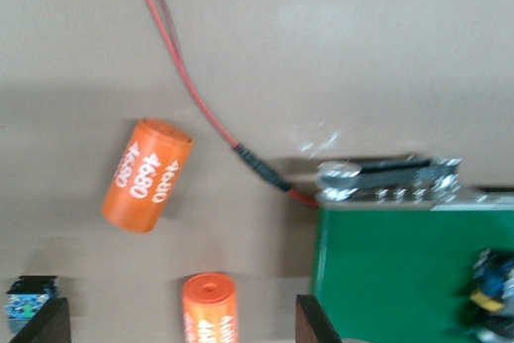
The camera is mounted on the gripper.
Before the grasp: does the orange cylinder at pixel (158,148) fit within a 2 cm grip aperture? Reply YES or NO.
NO
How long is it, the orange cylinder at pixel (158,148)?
About 8.7 cm.
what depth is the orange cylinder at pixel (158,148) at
The depth is 27.4 cm.
